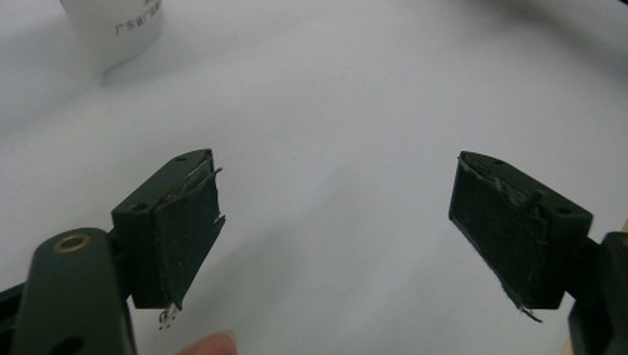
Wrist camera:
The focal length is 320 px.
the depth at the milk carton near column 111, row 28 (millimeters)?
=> 159 millimeters from the camera.
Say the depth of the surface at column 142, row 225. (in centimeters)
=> It's roughly 7 centimeters from the lens.
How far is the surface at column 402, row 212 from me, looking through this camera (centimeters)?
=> Depth: 16 centimeters.
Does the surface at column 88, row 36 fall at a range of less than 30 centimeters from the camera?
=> Yes.
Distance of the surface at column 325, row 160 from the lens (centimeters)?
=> I'd say 17 centimeters.
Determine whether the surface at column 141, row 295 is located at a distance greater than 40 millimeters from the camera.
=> Yes.
